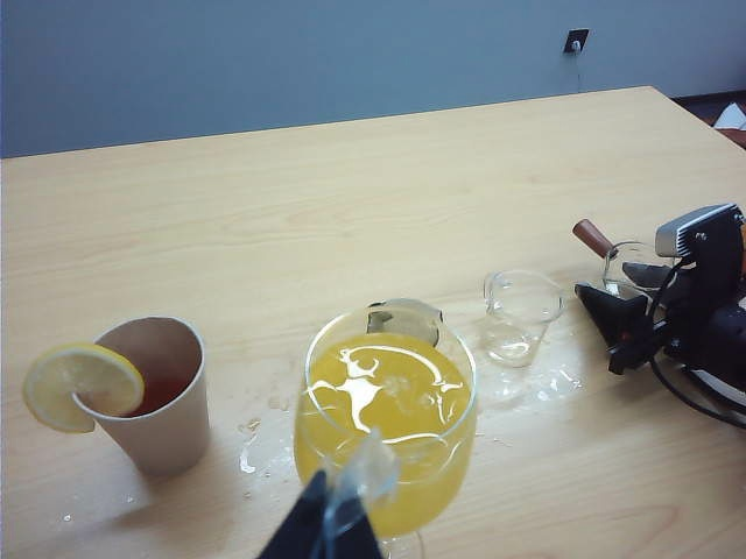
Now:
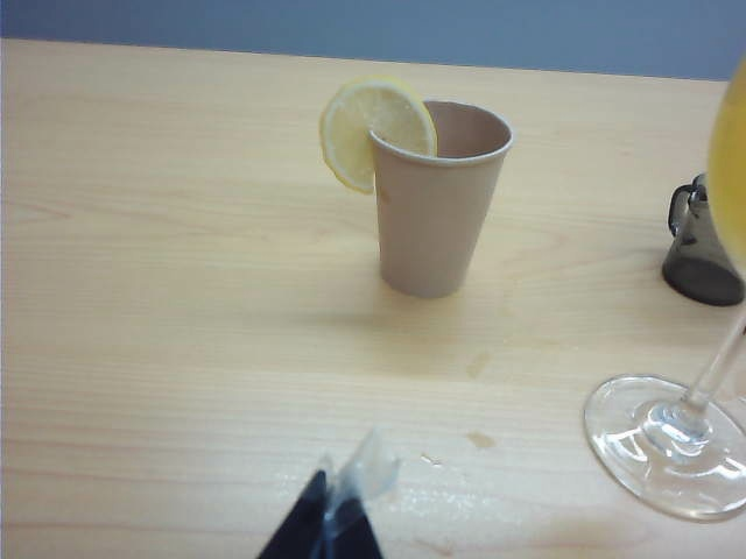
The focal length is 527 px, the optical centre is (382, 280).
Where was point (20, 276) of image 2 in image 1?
out of view
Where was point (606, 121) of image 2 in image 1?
[332, 192]
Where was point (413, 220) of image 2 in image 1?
[136, 444]
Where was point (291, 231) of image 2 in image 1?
[39, 430]
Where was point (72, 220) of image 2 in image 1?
out of view
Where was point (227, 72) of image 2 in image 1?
out of view
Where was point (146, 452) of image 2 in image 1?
out of view
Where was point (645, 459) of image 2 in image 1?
out of view
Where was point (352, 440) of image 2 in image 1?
out of view
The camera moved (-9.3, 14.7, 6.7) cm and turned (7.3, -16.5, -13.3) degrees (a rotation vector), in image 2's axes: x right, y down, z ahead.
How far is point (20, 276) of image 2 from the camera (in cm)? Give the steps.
In image 1: out of view, so can't triangulate
Depth ≈ 31.1 cm
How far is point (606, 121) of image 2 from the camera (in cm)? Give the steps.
In image 1: (332, 192)
Lens distortion: small
Without the rotation = (332, 192) rotated by (-7.3, 16.5, 13.3) degrees = (498, 267)
Parallax in y = 267 - 121 = 146 px
Pixels from centre = 267 - 280 = -13 px
Depth = (focal length × move down - pixels from centre × move ahead) / parallax = (527 × 14.7 - (-13) × 6.7) / 146 = (7746.9 - (-87.1)) / 146 = 7834 / 146 = 53.7 cm
